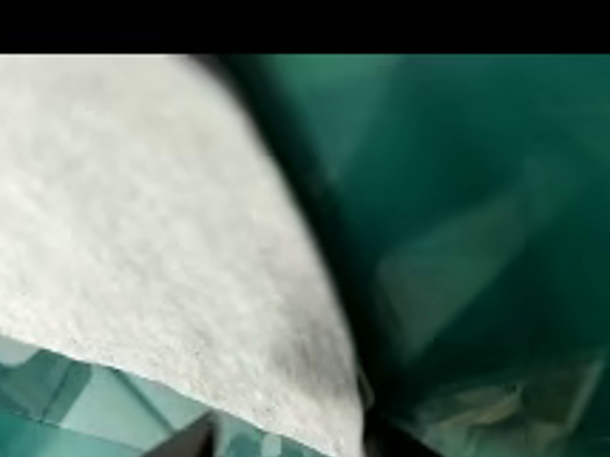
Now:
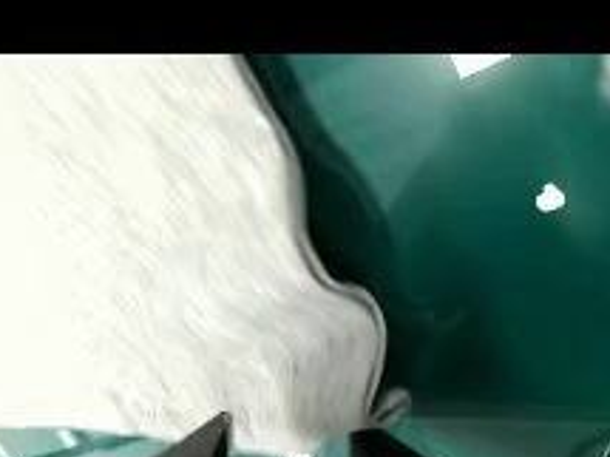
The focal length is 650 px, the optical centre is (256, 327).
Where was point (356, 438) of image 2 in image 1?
on the gripper
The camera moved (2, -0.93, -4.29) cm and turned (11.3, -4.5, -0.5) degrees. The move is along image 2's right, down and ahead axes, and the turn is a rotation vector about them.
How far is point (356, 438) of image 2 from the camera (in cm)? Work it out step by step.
In image 1: it moves with the camera, so can't triangulate
Estimated depth ≈ 15.0 cm
